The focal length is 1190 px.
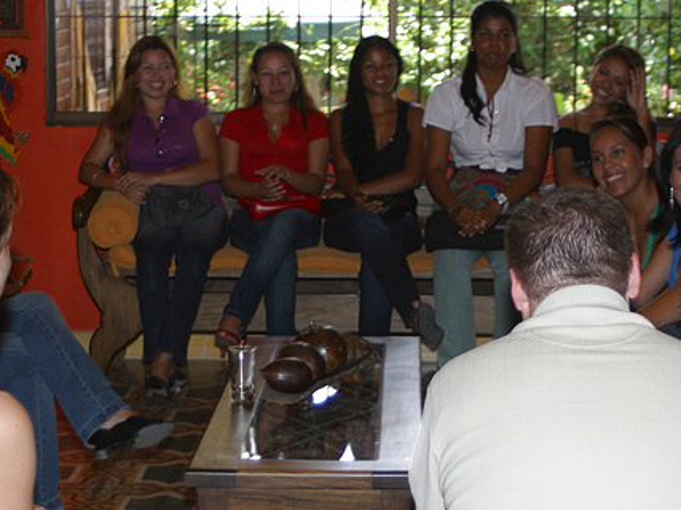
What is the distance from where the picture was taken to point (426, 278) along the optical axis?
4.88 metres

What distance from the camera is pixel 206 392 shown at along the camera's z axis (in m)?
4.74

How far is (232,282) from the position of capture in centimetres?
490

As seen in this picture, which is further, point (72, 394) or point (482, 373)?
point (72, 394)

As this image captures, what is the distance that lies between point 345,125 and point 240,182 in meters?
0.50

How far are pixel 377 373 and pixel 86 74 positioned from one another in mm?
3005

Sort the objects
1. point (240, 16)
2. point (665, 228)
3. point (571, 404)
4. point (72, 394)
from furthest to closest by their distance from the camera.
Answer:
point (240, 16)
point (665, 228)
point (72, 394)
point (571, 404)

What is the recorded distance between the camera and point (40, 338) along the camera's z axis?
313cm

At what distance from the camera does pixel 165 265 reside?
4.69 metres

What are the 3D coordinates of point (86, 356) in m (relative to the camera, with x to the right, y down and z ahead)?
(-0.69, 0.28, 3.19)

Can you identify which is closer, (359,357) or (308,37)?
(359,357)

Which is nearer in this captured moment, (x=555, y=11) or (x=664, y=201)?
(x=664, y=201)

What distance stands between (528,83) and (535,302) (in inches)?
128

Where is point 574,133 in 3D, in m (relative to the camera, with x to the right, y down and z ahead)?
(0.96, -0.50, 4.93)

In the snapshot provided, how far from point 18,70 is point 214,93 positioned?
946 mm

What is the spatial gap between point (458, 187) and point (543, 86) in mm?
527

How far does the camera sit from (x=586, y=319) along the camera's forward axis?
5.12 feet

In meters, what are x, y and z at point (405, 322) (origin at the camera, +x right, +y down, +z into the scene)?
(0.25, 0.26, 4.55)

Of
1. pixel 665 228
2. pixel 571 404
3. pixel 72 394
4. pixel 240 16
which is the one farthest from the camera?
pixel 240 16

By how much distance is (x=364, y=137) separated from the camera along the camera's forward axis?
4.86m

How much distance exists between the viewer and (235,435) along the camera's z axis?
257 cm

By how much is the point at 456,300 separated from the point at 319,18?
73.0 inches

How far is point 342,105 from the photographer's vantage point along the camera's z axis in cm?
543
